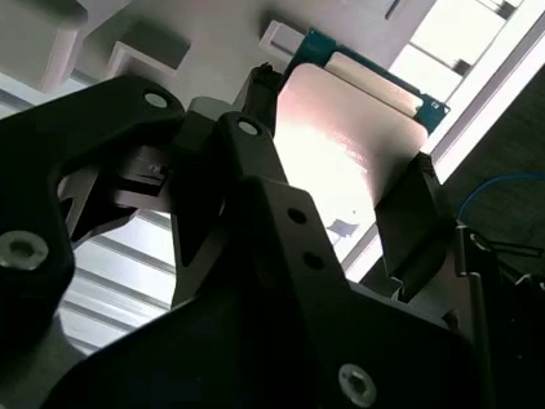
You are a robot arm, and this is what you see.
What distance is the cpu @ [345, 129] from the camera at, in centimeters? Around 15.2 cm.
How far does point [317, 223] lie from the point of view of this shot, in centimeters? The depth is 9.2 cm.
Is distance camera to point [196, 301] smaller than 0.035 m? No.
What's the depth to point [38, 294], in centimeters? About 6.6 cm from the camera.
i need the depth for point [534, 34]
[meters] Roughly 0.283 m from the viewpoint.
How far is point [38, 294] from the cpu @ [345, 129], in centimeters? Somewhere around 10.5 cm.
